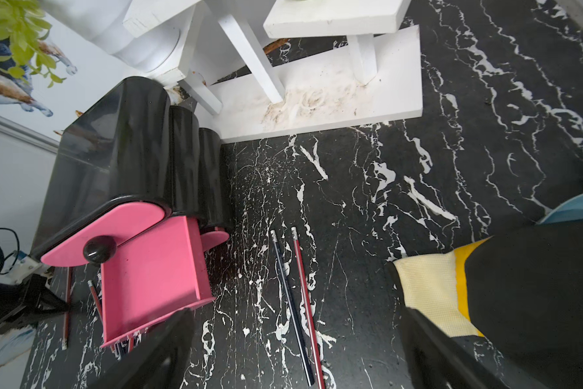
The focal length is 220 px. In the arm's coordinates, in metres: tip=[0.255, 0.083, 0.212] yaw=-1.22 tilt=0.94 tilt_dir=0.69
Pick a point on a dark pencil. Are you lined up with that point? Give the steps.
Dark pencil: at (291, 301)
Where the gripper would land if lowered vertically: (368, 304)
Gap right in the picture ≈ -0.100 m
Gap up in the picture ≈ 0.001 m
Picture right, in the arm's axes = (cos(yaw), sin(yaw)) = (cos(-1.22), sin(-1.22)) = (0.344, -0.939)
Picture up, in the arm's axes = (-sin(yaw), cos(yaw)) = (0.939, 0.344)
Move = gap right * picture right + gap up * picture up = -0.100 * (0.344, -0.939) + 0.001 * (0.939, 0.344) = (-0.033, 0.094) m
Goal = tip + move = (0.255, 0.083) + (-0.033, 0.094) = (0.222, 0.177) m
Length of the move = sqrt((-0.033)^2 + 0.094^2) = 0.100 m
Lined up (within 0.02 m)? 0.100 >= 0.02, so no
